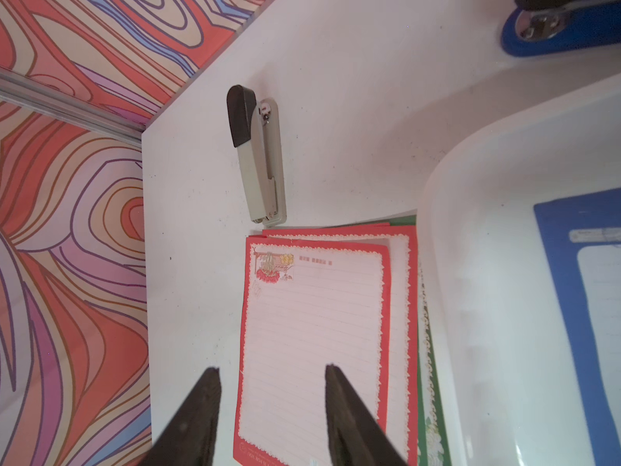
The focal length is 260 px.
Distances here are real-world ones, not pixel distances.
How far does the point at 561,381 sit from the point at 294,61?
36.7 cm

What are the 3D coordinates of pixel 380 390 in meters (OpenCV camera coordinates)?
(0.060, 0.130, 0.243)

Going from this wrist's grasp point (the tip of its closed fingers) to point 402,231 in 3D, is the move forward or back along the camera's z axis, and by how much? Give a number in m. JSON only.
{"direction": "forward", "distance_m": 0.151}

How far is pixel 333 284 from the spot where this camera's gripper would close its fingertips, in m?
0.183

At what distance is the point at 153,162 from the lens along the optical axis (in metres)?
0.491

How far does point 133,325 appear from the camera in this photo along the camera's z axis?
482 millimetres

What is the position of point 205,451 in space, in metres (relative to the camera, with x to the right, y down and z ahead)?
(-0.032, 0.061, 0.075)

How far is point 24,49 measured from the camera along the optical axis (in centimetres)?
34.7

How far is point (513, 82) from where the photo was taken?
21.8 cm

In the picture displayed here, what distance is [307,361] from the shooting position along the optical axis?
0.282 meters

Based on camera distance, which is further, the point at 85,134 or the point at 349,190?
the point at 85,134

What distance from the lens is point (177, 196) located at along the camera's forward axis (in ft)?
1.432

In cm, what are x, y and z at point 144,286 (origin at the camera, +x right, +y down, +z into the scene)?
(-36.0, 10.7, 51.8)

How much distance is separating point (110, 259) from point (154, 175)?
0.590 ft

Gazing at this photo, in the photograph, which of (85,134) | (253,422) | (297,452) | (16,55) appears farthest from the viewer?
(85,134)

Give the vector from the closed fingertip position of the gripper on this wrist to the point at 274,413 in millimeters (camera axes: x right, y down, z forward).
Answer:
(-30, 143, 203)

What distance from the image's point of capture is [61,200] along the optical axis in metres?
0.418

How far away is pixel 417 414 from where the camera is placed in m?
0.228

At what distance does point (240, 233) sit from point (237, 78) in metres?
0.220

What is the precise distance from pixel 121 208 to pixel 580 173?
25.86 inches

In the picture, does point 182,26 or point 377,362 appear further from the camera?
point 182,26

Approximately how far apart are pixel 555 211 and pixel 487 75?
0.108 meters

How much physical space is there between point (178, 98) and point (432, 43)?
420 mm

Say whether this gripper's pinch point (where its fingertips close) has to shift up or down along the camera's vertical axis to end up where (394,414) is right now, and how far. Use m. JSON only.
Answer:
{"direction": "down", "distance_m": 0.095}

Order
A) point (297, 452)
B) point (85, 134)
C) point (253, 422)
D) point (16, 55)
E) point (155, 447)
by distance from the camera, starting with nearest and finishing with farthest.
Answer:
point (155, 447)
point (297, 452)
point (253, 422)
point (16, 55)
point (85, 134)

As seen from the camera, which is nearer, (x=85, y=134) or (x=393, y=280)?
(x=393, y=280)

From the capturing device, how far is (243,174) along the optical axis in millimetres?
297
